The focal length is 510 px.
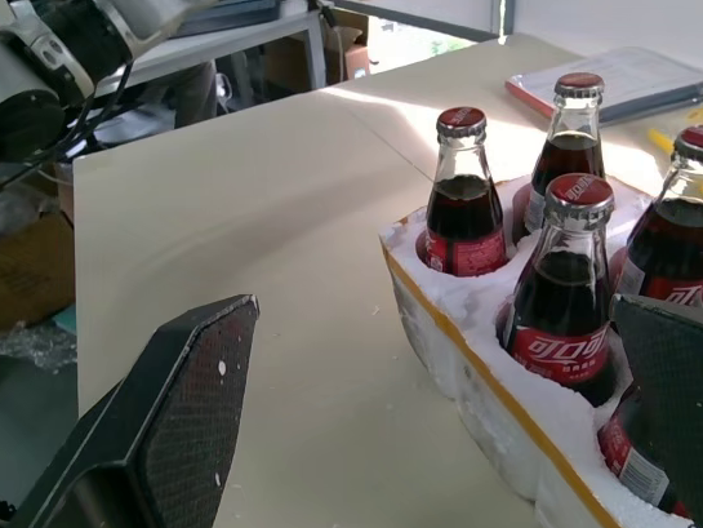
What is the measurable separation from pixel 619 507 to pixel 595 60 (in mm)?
694

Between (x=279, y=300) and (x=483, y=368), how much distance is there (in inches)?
9.43

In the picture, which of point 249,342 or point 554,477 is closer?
point 249,342

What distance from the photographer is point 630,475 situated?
0.626 ft

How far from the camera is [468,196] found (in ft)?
0.961

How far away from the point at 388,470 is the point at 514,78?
1.906ft

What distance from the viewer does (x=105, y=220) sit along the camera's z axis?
613 mm

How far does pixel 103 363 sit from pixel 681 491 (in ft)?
1.446

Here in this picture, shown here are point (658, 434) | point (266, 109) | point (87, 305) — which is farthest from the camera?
point (266, 109)

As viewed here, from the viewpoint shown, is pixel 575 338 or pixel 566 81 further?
pixel 566 81

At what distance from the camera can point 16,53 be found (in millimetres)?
349

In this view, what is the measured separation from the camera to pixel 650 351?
0.289 feet

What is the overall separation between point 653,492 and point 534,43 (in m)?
0.817

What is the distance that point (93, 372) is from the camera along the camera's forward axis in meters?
0.424

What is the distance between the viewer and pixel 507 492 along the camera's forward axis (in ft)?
0.949

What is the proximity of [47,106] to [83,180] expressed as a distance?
0.376 metres

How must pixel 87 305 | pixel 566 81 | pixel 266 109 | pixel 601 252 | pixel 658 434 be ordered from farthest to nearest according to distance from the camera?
pixel 266 109 → pixel 87 305 → pixel 566 81 → pixel 601 252 → pixel 658 434

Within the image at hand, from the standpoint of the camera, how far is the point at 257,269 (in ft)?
1.622

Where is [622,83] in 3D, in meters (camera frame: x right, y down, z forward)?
(0.348, -0.232, 0.645)

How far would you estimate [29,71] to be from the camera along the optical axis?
349 mm

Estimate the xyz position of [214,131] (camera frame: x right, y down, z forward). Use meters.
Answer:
(-0.202, -0.197, 0.759)

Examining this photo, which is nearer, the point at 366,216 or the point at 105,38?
the point at 105,38

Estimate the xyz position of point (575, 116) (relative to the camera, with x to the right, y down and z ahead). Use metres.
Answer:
(0.140, -0.092, 0.314)
